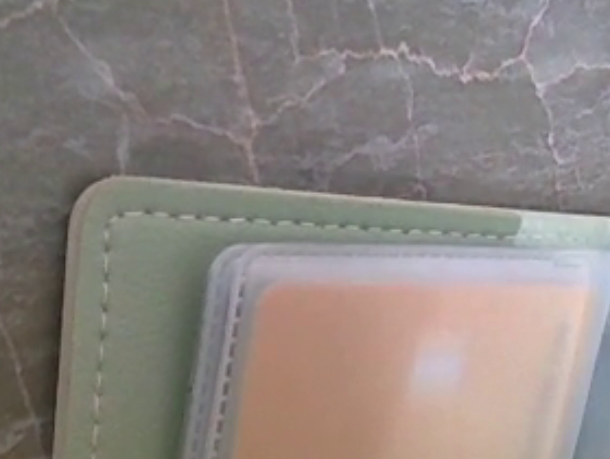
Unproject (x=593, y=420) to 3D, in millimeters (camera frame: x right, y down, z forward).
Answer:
(44, 29, 133)

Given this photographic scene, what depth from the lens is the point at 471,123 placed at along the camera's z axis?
4.34 inches

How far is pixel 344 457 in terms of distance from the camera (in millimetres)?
100

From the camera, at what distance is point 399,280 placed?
10.2 cm

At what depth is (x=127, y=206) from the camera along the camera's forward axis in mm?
86

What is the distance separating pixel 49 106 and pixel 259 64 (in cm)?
2.3

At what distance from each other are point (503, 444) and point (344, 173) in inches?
1.78

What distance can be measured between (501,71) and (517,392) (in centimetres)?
4.2

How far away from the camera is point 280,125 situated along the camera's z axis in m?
0.10

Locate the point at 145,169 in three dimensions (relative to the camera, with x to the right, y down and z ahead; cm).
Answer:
(-1.6, -0.6, 8.7)

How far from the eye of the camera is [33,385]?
0.09 metres

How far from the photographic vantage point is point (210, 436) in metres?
0.09

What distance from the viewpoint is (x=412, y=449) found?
4.18 inches

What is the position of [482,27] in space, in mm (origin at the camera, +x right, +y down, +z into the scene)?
(21, -24, 108)

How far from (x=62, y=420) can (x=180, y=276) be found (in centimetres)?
2.0

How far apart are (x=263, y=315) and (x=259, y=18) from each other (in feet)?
0.10

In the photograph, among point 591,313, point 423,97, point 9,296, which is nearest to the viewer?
point 9,296

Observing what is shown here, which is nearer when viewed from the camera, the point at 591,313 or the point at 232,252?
the point at 232,252

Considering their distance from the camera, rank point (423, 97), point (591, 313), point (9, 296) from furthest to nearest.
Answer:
point (591, 313) > point (423, 97) > point (9, 296)

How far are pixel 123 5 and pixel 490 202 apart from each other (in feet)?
0.18

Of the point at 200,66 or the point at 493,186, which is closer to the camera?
the point at 200,66

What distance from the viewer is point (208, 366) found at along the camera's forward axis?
9.1 centimetres
